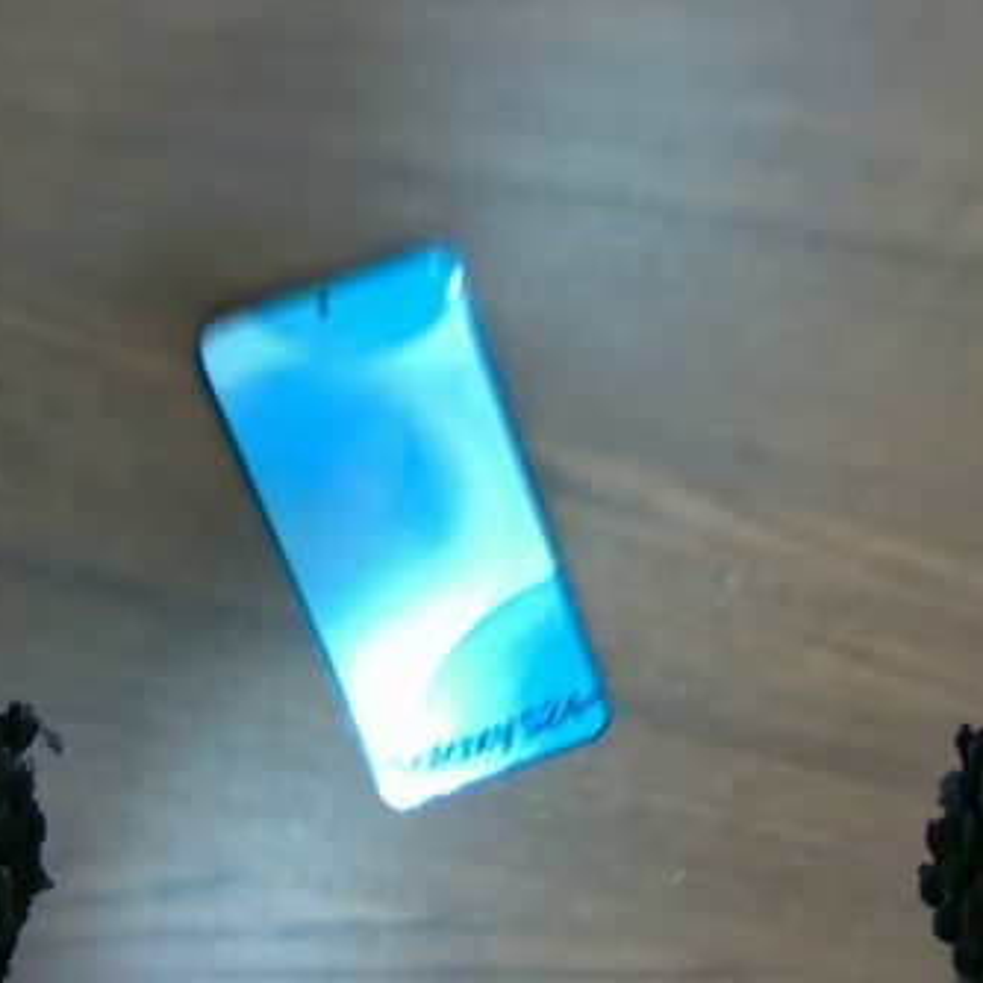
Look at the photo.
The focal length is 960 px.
Does the phone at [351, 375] lie on the left-hand or right-hand side of the gripper?
1. left 2. right
Answer: 1. left
How far is it, along the gripper's heading, from the fingertips to the phone?
1. 0.119 meters 2. 0.238 meters 3. 0.084 meters 4. 0.168 meters
Answer: 4. 0.168 meters
